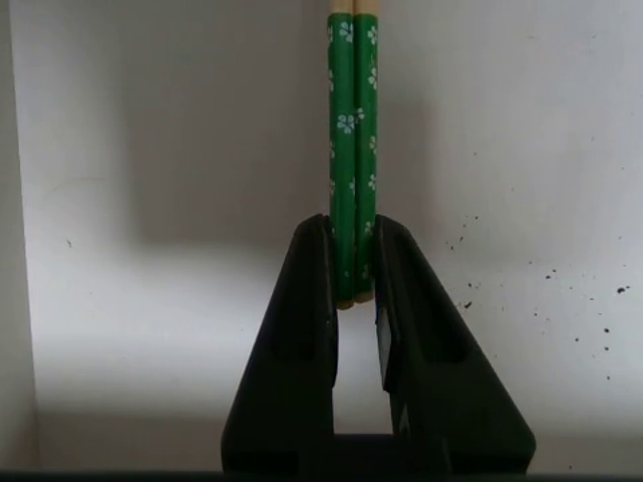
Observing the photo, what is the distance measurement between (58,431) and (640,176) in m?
0.222

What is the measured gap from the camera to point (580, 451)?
178 mm

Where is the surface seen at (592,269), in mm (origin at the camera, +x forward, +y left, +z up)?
(151, -94, -10)

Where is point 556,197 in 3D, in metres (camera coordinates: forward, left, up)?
(0.142, -0.076, 0.014)

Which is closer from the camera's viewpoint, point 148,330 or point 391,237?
point 391,237

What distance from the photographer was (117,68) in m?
0.126

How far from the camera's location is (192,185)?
0.138 metres

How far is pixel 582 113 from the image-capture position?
0.436 ft

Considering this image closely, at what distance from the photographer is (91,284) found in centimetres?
14.6

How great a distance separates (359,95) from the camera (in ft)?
0.369

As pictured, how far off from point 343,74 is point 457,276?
0.259ft

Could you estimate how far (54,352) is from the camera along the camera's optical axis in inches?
5.99

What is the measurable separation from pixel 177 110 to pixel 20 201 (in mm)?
60

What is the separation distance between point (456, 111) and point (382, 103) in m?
0.023

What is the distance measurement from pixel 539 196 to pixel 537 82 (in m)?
0.035

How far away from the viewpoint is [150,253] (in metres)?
0.144

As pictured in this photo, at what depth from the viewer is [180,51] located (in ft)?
0.408

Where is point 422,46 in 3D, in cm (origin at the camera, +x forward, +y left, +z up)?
(12.5, -2.9, 5.6)

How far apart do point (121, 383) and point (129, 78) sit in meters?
0.104
